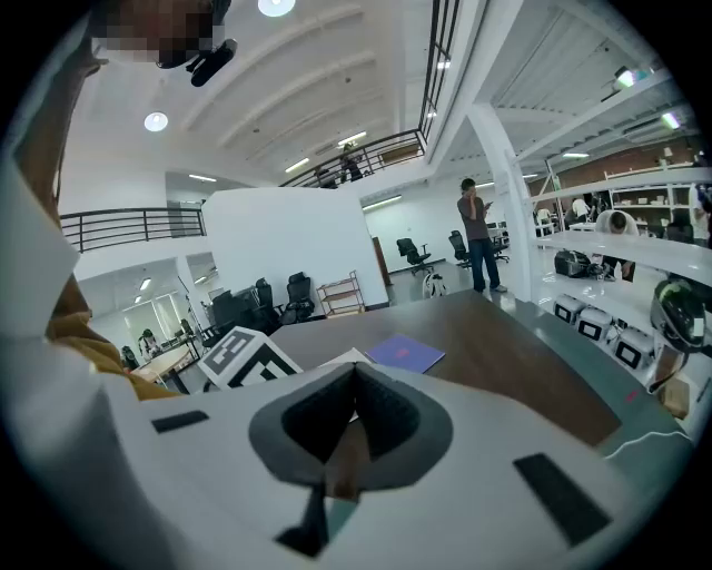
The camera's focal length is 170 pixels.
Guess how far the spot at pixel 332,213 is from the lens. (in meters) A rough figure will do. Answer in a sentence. The distance between the camera and the spot at pixel 332,213 comes out to 2.8 meters.
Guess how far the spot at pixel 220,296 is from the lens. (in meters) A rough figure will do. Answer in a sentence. The distance between the camera and the spot at pixel 220,296 comes out to 2.4 meters.
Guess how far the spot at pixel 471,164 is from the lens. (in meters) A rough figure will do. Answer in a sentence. The distance between the camera and the spot at pixel 471,164 comes out to 3.6 meters.
